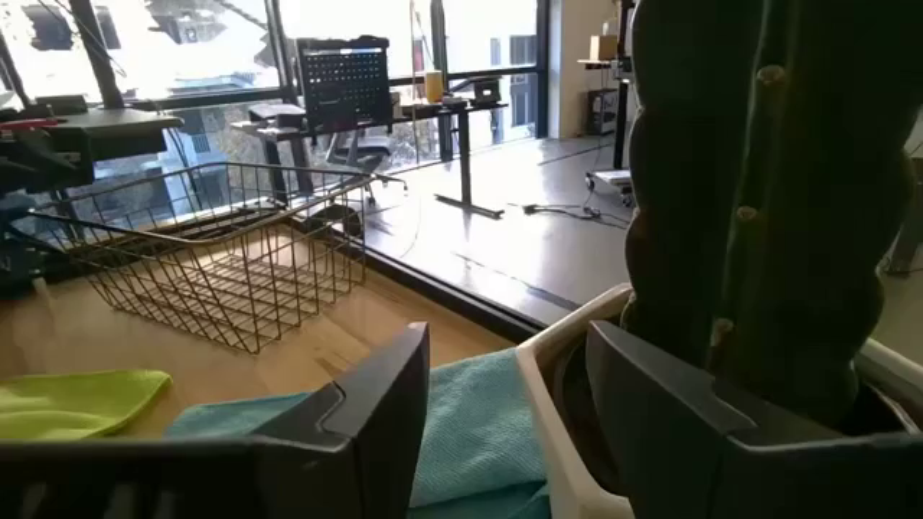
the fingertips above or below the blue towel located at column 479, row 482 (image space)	Above.
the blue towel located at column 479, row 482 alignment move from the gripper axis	0.4 cm to the left, 15.6 cm down.
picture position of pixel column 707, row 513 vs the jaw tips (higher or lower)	Lower.
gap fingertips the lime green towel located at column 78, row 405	42.0 cm.
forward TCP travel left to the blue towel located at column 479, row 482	10.9 cm.
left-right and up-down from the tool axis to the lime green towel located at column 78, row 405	31.9 cm to the left, 18.0 cm down.
